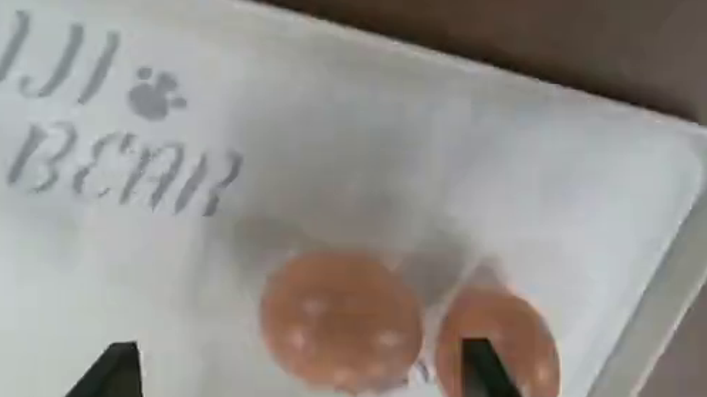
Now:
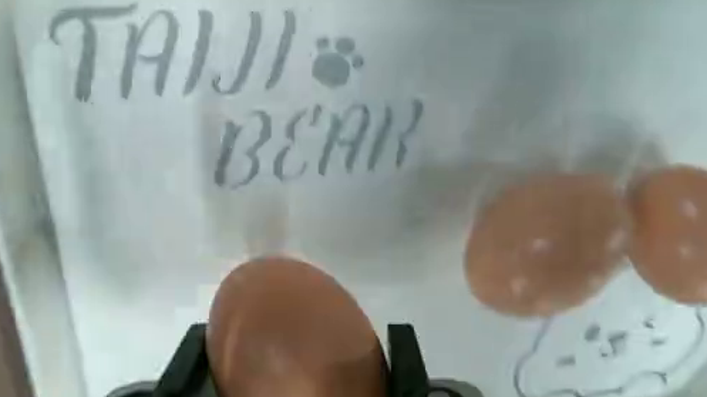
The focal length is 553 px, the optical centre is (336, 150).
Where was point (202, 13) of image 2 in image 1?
[20, 13]
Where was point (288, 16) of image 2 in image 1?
[111, 38]
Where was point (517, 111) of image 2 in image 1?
[343, 194]
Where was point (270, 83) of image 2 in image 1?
[82, 99]
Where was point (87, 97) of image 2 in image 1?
out of view
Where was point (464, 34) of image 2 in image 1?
[296, 104]
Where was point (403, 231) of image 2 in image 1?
[202, 282]
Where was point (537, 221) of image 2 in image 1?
[315, 309]
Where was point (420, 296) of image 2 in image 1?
[212, 353]
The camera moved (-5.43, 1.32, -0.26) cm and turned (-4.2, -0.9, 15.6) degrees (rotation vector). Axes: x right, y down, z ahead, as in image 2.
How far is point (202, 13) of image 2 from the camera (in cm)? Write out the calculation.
Match in image 1: (20, 13)
Lens distortion: small
Without the rotation = (20, 13) rotated by (4.2, 0.9, -15.6) degrees = (-4, 61)
Shift in x = -4 - 202 = -206 px
Pixels from centre = -4 - 336 = -340 px
Depth = (focal length * move right - pixels from centre * move ahead) / shift = (553 * (-5.43) - (-340) * (-0.26)) / (-206) = (-3002.79 - 88.4) / (-206) = -3091.19 / (-206) = 15.0 cm
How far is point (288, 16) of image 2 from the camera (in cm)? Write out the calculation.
Match in image 1: (111, 38)
Lens distortion: small
Without the rotation = (111, 38) rotated by (4.2, 0.9, -15.6) degrees = (91, 61)
Shift in x = 91 - 288 = -197 px
Pixels from centre = 91 - 336 = -245 px
Depth = (focal length * move right - pixels from centre * move ahead) / shift = (553 * (-5.43) - (-245) * (-0.26)) / (-197) = (-3002.79 - 63.7) / (-197) = -3066.49 / (-197) = 15.6 cm
